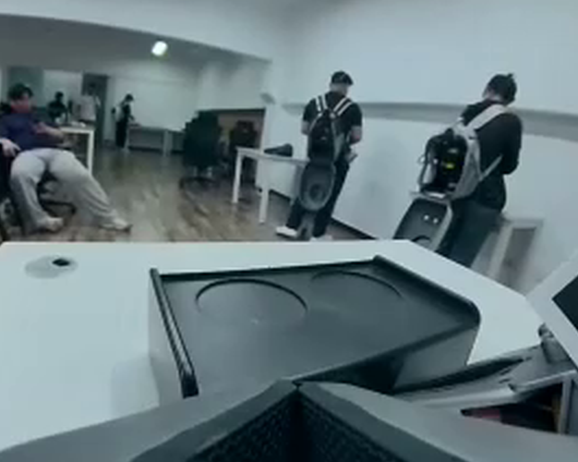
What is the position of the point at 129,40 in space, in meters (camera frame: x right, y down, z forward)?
(-2.365, -2.812, 4.196)

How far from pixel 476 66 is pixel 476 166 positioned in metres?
1.254

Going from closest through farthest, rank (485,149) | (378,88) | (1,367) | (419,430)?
(419,430) → (1,367) → (485,149) → (378,88)

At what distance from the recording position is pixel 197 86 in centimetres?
507.9

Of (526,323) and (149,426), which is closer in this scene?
(149,426)

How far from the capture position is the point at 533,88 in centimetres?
185.0

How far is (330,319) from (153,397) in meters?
0.143

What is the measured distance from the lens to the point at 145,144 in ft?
16.688

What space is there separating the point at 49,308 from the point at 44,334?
47 millimetres

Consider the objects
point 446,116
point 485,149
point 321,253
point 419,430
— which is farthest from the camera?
point 446,116

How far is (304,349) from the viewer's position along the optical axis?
0.197m

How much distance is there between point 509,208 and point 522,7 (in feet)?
4.891

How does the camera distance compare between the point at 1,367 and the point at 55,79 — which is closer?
the point at 1,367

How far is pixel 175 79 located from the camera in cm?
484.4

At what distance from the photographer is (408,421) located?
0.075m

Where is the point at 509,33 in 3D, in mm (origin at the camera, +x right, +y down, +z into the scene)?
(1612, -1441, 1920)

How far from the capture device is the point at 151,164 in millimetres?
5050

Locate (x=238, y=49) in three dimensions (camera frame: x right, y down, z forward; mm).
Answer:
(-708, -2547, 4228)

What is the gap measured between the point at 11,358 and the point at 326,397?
0.273 m

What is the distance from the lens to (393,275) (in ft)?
1.088

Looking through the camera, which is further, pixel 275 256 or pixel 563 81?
pixel 563 81

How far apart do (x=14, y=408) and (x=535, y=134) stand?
265.5cm

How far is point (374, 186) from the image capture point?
320.8cm
